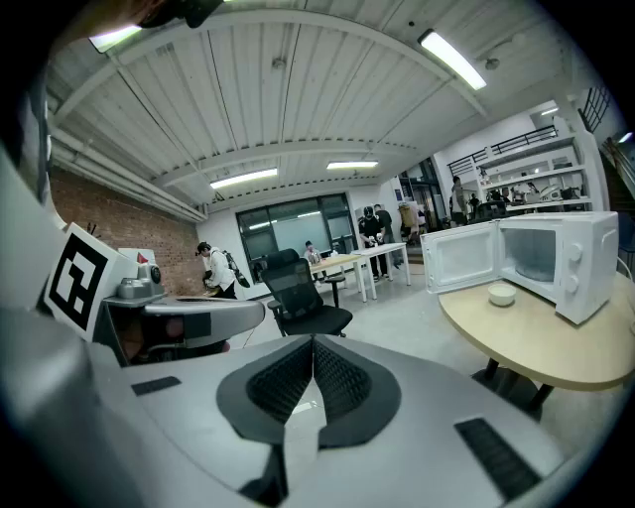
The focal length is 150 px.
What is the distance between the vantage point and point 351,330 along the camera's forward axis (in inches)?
66.66

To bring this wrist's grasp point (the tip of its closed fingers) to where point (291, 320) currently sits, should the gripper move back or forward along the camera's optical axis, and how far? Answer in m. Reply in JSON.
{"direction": "forward", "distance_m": 1.257}

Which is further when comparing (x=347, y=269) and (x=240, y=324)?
(x=347, y=269)

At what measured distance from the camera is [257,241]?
164.62 inches

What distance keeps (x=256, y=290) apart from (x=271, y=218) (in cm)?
209.7

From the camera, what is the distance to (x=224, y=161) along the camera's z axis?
6.435 ft

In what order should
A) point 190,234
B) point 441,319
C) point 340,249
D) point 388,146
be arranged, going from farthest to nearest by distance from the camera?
point 340,249
point 190,234
point 388,146
point 441,319

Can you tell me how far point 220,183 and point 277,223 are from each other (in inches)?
84.23

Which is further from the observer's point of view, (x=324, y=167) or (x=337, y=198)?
(x=337, y=198)

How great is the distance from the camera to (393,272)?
3.298 m

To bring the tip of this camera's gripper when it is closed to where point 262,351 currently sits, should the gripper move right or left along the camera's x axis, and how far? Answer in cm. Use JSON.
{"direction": "left", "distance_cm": 2.2}

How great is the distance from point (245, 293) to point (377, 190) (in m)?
5.264

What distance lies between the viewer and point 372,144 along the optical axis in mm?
2593

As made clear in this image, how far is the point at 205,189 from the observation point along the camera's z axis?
2.748 m

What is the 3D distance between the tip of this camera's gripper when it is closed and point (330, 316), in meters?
1.244

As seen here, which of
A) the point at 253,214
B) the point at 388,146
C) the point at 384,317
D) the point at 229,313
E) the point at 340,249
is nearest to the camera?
the point at 229,313

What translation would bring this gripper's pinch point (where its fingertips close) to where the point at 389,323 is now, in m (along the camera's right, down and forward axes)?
(0.906, 0.697, 1.497)

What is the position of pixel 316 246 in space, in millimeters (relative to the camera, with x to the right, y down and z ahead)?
(67, -439, 4580)

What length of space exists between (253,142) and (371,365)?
286.7 cm

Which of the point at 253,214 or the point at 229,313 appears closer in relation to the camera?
the point at 229,313

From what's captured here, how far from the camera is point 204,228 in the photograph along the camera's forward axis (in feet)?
12.053

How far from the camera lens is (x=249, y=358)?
6.4 centimetres

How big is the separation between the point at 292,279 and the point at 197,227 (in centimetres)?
389.7

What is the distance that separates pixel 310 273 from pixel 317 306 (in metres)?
0.352

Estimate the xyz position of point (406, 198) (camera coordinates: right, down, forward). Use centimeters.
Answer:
(334.5, -224.6, 471.4)

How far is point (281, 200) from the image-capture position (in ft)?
13.837

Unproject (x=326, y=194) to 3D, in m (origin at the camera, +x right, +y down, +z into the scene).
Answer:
(0.423, -2.130, 4.605)
